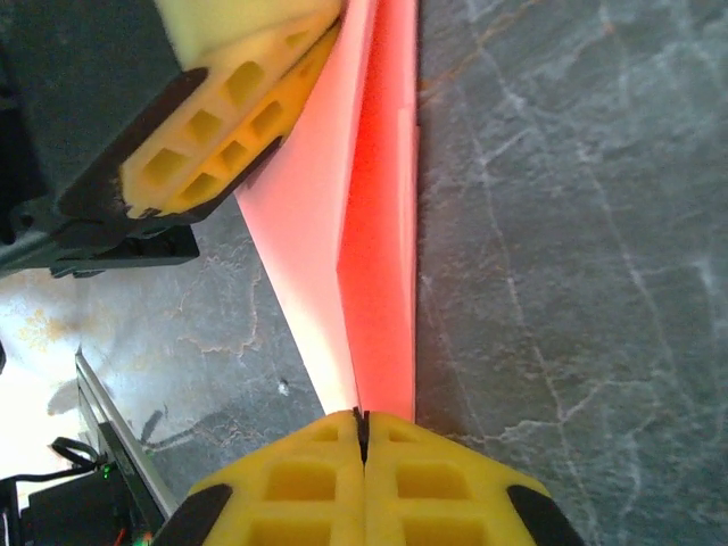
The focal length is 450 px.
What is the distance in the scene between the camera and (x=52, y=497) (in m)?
0.329

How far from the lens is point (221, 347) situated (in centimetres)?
18.0

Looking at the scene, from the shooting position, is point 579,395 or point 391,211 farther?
point 391,211

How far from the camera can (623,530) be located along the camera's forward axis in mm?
64

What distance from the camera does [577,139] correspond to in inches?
2.52

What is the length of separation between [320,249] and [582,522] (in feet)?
0.254

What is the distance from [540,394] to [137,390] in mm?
321

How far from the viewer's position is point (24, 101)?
0.078 m

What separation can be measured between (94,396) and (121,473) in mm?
171

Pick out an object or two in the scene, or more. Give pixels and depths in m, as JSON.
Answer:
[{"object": "paper", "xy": [381, 284], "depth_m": 0.098}]

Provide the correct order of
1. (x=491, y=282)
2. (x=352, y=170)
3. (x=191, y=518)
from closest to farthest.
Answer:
(x=191, y=518), (x=491, y=282), (x=352, y=170)

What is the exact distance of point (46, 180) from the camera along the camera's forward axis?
0.078 metres

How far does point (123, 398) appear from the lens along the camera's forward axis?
36.6 centimetres

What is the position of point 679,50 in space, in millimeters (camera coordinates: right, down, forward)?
(38, -27, 54)

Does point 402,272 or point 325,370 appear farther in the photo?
point 325,370

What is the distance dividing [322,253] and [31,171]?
63 mm

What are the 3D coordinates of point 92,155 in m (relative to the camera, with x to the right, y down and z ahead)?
(-0.048, -0.020, 0.077)

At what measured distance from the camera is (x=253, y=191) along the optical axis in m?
0.135
